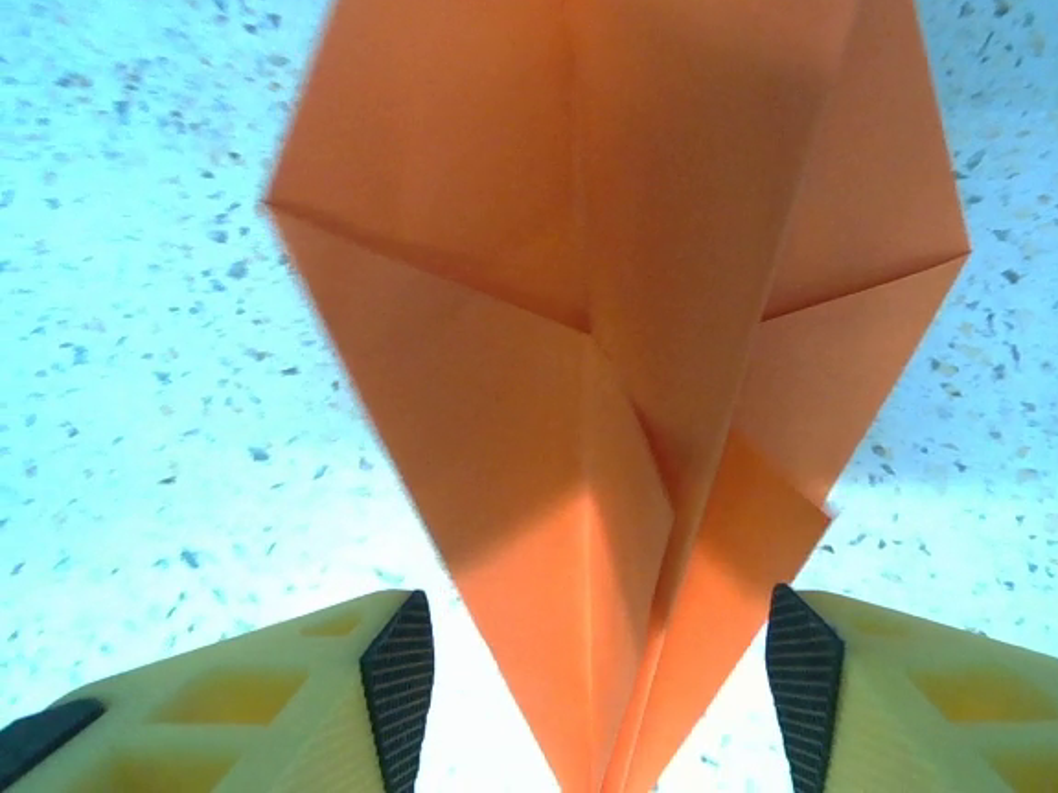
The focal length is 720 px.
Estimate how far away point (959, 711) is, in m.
0.070
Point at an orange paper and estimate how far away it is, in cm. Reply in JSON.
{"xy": [615, 208], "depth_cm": 10.6}
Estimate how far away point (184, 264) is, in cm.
13.5
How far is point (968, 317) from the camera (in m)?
0.126
